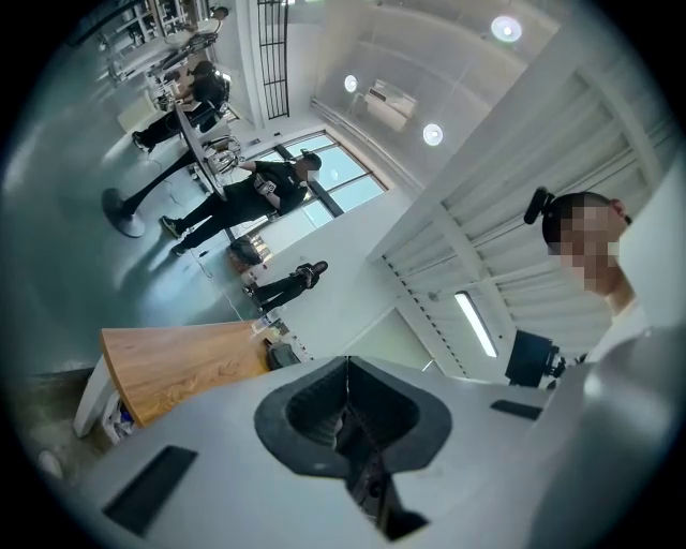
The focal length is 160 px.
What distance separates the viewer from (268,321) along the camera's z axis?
2.843 feet

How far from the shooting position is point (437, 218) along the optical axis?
1.746 metres

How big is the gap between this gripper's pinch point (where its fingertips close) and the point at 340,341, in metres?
3.327

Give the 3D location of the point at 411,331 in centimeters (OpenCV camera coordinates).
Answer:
(154.3, 129.4, 357.8)

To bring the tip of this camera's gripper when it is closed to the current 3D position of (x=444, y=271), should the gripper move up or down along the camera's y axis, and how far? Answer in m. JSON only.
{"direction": "up", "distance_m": 0.144}

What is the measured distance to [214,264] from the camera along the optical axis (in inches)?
86.41

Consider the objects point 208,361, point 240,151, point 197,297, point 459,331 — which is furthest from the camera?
point 240,151

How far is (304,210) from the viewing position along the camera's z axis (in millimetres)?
4126

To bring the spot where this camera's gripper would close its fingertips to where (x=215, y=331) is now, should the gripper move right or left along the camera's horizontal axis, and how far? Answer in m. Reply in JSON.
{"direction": "left", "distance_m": 0.518}

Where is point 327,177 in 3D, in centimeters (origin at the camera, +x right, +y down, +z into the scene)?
(-57.0, -308.9, 450.2)

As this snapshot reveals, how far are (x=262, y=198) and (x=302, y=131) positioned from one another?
5473 millimetres

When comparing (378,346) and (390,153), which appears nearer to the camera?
(378,346)

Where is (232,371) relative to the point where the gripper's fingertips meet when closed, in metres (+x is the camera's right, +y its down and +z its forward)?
(-0.407, 0.277, 0.340)

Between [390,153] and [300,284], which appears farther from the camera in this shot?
[390,153]

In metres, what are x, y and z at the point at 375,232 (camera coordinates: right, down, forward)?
(0.734, -1.121, 3.873)

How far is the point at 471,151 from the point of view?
95.2 cm

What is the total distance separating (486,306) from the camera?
195.7 centimetres

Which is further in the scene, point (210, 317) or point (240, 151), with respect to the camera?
point (240, 151)

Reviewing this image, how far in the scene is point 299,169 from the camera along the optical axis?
154.0 centimetres

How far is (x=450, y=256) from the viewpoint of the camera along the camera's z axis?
2086 millimetres

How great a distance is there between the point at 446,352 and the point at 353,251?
3.433 meters

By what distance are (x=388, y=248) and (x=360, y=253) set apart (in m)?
0.835

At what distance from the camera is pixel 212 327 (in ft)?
1.688

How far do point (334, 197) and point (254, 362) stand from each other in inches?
180.50

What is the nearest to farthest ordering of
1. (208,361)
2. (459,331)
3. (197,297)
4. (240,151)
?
(208,361) → (197,297) → (459,331) → (240,151)

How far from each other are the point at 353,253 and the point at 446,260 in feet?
6.557

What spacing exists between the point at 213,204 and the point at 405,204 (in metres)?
4.472
